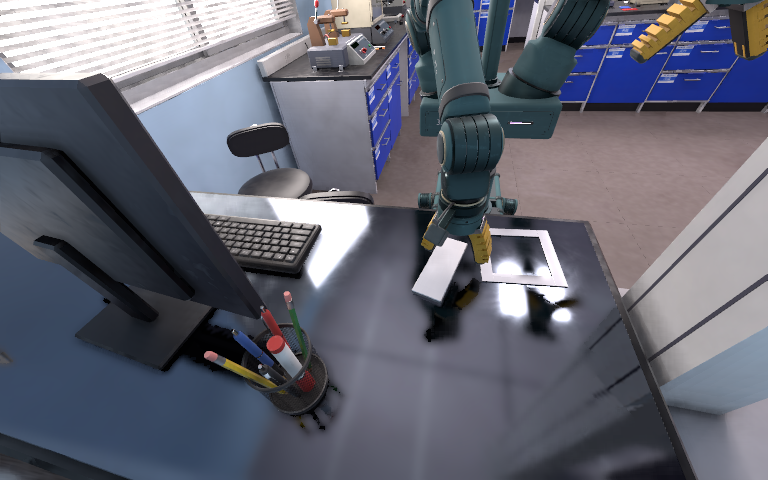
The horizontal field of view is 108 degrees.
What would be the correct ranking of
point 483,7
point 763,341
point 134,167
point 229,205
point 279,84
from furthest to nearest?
1. point 483,7
2. point 279,84
3. point 229,205
4. point 763,341
5. point 134,167

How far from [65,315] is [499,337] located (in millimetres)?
774

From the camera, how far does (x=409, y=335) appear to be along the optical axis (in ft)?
1.452

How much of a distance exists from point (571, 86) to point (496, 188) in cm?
233.4

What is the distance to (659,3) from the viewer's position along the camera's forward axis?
2.330 meters

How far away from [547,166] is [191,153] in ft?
7.904

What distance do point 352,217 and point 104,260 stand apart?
16.53 inches

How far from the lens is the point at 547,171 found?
220.4 cm

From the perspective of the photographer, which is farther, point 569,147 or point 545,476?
point 569,147

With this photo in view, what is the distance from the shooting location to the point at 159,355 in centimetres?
43.9

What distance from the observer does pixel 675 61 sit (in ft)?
8.040

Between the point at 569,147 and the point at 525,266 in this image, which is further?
the point at 569,147

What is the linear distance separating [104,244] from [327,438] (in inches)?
13.86

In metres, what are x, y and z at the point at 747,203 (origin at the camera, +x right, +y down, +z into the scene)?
(0.396, -0.040, 0.306)

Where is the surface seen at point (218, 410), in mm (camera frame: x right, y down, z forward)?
(-228, 235, 388)

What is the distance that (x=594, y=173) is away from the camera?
2136 mm

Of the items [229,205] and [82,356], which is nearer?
[82,356]

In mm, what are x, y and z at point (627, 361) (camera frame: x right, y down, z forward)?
(337, 168, 390)

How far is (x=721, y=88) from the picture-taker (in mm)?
2508

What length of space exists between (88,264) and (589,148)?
305.3 cm

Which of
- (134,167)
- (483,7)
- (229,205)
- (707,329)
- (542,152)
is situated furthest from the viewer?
(483,7)

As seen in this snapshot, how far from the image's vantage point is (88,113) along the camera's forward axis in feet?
0.660

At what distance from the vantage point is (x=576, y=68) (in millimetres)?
2635
